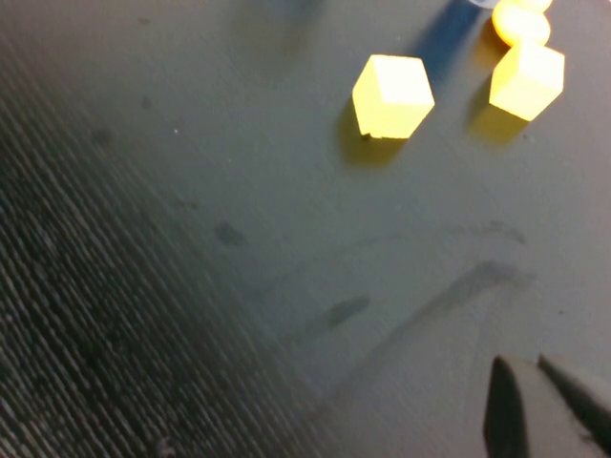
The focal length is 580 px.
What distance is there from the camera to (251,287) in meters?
0.30

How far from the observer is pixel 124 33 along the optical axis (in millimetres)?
352

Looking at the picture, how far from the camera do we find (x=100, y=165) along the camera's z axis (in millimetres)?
310

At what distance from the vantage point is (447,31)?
44.4cm

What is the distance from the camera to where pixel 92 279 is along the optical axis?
28.2 centimetres

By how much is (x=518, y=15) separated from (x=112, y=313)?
375 millimetres

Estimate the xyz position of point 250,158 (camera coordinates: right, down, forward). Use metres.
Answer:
(-0.028, -0.046, 0.340)

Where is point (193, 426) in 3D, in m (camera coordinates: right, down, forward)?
(-0.048, 0.088, 0.267)

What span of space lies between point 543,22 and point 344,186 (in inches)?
9.38

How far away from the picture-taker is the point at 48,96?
318 mm

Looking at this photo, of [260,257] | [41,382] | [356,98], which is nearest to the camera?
[41,382]

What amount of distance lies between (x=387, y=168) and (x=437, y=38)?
0.14 metres

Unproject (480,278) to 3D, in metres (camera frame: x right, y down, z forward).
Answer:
(0.111, 0.026, 0.353)

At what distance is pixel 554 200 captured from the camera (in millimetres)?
400

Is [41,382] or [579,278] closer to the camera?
[41,382]

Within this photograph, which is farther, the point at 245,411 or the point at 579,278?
the point at 579,278

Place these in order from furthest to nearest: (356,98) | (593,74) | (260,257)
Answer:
1. (593,74)
2. (356,98)
3. (260,257)

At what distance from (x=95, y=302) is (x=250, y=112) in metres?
0.15

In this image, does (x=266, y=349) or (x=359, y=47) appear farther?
(x=359, y=47)

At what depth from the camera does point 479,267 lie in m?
0.36

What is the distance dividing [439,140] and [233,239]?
6.56 inches

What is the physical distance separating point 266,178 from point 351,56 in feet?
0.41

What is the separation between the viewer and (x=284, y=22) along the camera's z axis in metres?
0.40
